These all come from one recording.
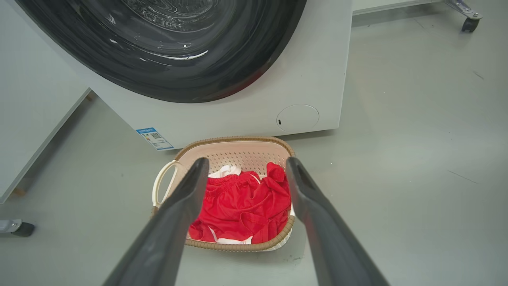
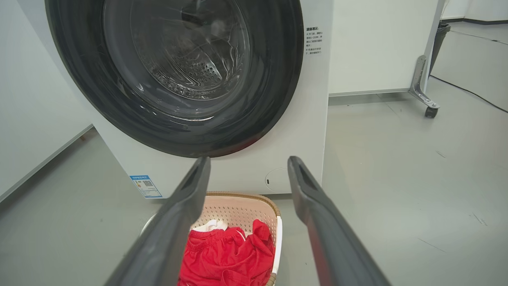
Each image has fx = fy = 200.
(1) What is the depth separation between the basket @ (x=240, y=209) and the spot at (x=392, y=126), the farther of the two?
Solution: 15.8in.
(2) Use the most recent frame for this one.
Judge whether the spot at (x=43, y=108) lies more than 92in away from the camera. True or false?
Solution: False.
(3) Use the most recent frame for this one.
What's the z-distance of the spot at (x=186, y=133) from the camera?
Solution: 19.5in.
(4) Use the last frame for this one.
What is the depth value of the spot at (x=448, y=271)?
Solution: 15.9in.
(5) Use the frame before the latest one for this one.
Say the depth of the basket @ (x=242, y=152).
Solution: 19.0in.
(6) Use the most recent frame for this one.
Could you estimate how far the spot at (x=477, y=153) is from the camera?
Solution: 26.9in.
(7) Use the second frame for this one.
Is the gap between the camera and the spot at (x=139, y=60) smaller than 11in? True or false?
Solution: False.
